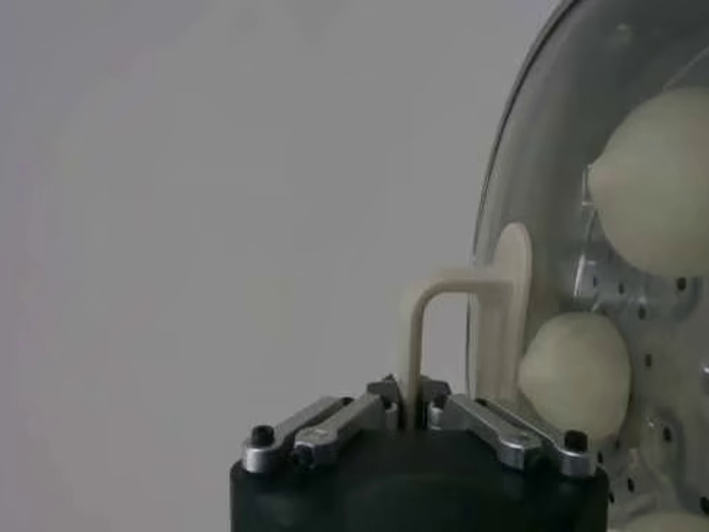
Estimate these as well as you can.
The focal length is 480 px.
[request] If you measured straight from the point at (403, 51) to the point at (162, 482) with a ruler, what would you get (cm)? Format: JSON
[reply] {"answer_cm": 54.9}
[request] the point at (158, 191) further than 65 centimeters from cam
Format: JSON
[reply] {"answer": false}
[request] Tell me how far into the scene the point at (10, 51) sits, measured from the camera. I need it in cm. Format: JSON
[reply] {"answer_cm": 47.3}
[request] How far away does the point at (403, 51) sit from the point where this was shot (cm)? Format: JSON
[reply] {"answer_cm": 48.0}
[request] What distance separates the point at (350, 120) from the camera (cm)? Format: JSON
[reply] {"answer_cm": 49.2}
